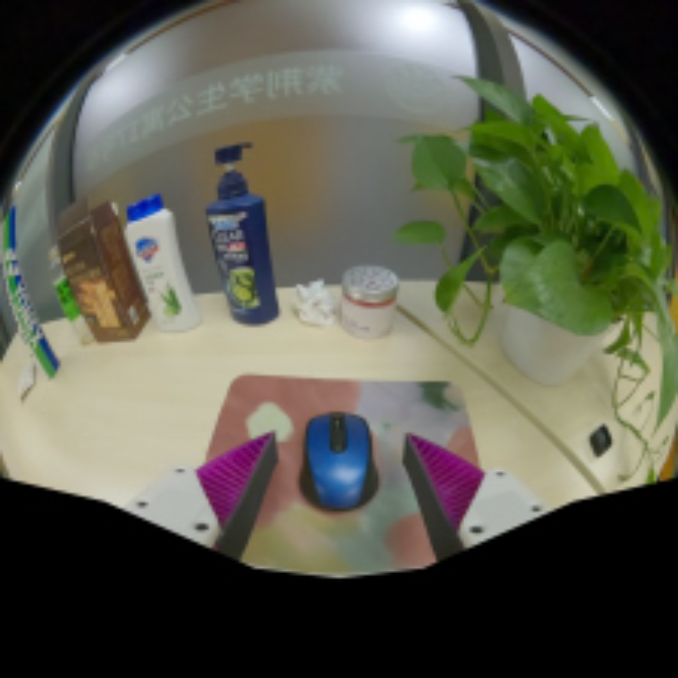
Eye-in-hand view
[INFO] the small round tin span across (centimetres): 6
[INFO] the small round tin actual length (centimetres): 9
